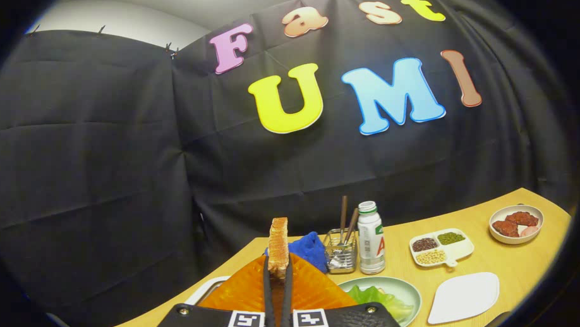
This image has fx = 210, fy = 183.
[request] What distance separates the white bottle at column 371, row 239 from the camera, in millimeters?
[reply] 402 mm
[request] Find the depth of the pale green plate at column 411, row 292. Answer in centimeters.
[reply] 26.4 cm
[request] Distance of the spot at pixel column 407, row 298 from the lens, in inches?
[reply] 10.1 in
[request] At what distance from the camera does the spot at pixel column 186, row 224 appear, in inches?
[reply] 37.1 in
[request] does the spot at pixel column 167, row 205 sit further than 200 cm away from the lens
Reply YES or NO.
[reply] NO
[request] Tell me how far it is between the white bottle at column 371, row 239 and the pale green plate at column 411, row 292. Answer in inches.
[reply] 6.7 in
